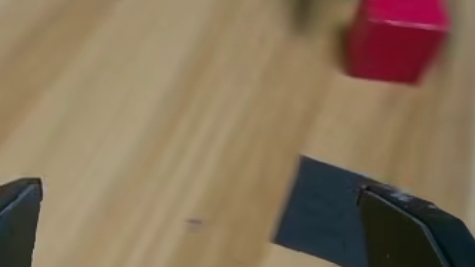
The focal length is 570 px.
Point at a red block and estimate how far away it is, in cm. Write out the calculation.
Position in the image: (398, 30)
Opposite edges: (352, 24), (444, 39)
Span in pixels = √((444 - 352)² + (39 - 24)²) = 93 px
Real span ≈ 4.8 cm
Distance from the camera = focal length · real span / span in pixels = 570 · 4.8 / 93 = 29.4 cm
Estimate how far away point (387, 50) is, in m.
0.30
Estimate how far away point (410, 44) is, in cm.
29.9
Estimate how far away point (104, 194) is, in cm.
26.7
